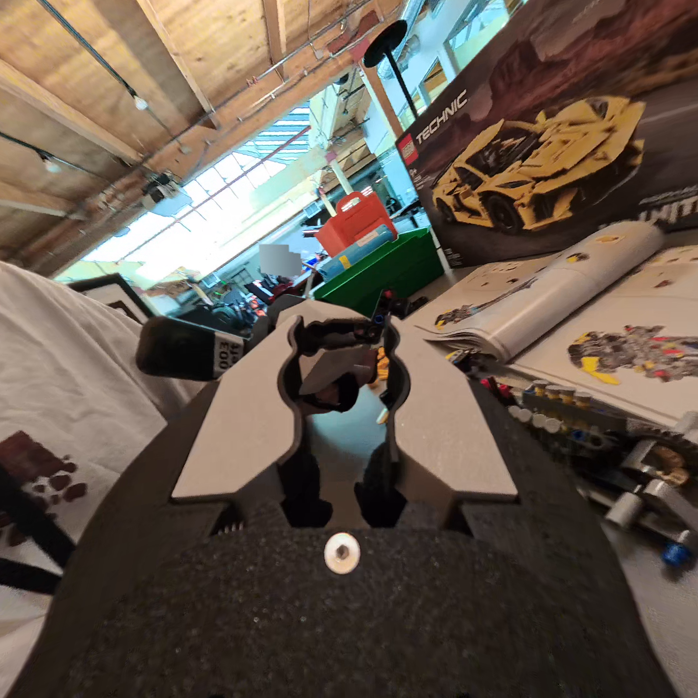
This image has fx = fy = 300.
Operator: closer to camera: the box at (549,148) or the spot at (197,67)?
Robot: The box at (549,148)
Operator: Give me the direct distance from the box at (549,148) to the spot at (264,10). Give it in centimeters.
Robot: 489.4 cm
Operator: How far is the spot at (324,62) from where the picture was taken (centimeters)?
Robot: 437.9 cm
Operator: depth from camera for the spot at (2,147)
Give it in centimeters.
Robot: 301.2 cm
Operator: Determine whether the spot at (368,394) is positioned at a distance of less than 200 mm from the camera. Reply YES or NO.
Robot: NO
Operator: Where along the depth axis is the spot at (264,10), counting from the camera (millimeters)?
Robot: 3403 mm
